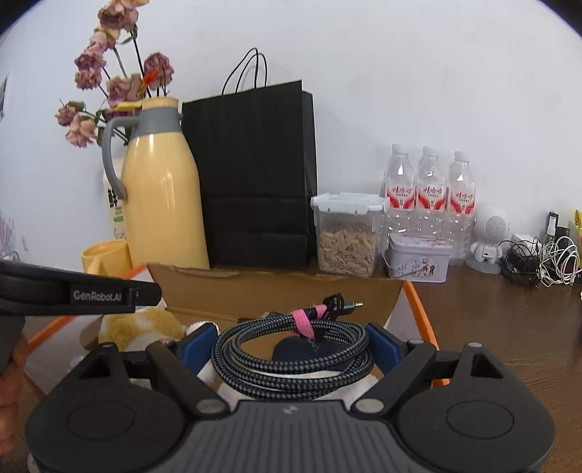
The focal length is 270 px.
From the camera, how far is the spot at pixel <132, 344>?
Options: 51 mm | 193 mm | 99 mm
193 mm
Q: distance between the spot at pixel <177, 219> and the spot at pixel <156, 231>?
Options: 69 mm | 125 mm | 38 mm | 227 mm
38 mm
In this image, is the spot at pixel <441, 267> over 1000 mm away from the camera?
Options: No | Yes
No
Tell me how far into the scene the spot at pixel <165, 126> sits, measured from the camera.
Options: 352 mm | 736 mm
352 mm
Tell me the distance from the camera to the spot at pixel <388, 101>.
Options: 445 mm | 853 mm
445 mm
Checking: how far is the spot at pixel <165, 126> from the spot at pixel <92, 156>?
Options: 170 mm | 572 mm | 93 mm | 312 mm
572 mm
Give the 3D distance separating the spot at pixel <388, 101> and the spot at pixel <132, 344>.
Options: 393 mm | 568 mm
568 mm
